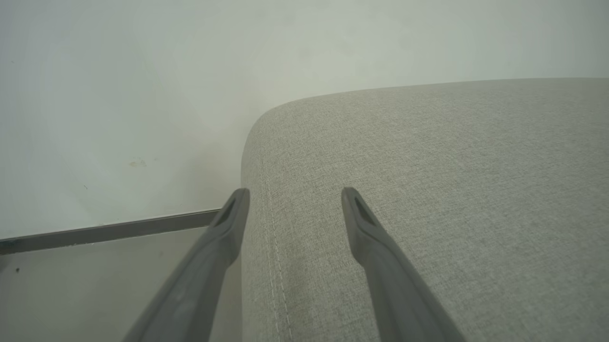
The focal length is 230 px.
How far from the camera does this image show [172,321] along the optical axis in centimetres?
5.6

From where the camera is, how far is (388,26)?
391 mm

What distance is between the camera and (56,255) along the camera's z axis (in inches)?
21.22

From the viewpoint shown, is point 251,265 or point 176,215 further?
point 176,215

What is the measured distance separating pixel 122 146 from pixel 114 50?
0.576 feet

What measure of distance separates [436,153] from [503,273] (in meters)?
0.11

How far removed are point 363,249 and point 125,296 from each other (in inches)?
23.00

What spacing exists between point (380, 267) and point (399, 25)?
466 millimetres

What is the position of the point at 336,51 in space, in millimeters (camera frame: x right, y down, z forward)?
(55, -244, 404)

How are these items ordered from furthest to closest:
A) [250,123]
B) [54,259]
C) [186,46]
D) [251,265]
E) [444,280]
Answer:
[54,259] > [250,123] > [186,46] > [251,265] > [444,280]

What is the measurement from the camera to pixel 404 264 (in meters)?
0.07

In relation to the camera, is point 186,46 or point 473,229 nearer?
point 473,229

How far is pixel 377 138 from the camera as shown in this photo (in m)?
0.23

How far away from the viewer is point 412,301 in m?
0.06

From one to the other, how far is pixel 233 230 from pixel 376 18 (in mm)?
446

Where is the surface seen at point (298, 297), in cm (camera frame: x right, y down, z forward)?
(-0.4, 6.3, 13.5)

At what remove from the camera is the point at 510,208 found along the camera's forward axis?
147mm

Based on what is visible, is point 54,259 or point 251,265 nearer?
point 251,265

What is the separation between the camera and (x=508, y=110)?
0.835ft

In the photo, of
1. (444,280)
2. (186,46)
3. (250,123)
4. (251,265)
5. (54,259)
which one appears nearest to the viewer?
(444,280)

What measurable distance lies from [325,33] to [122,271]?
0.64 metres

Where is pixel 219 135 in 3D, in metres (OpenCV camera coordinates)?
(-0.172, -0.109, 0.464)

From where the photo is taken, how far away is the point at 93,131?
41.7 cm
